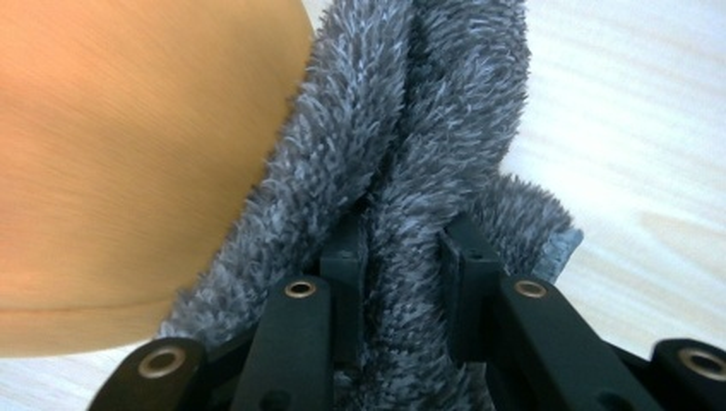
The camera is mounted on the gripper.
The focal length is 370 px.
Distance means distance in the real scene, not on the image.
A straight line from the point at (351, 86) to the point at (386, 36) would be 0.013 m long.
The camera sees the point at (386, 36) at a depth of 0.082 m.
In terms of distance to the camera, between the point at (699, 151) and the point at (331, 52) the larger belongs to the point at (699, 151).
From where the picture was taken, the point at (572, 117) is about 0.164 m away.
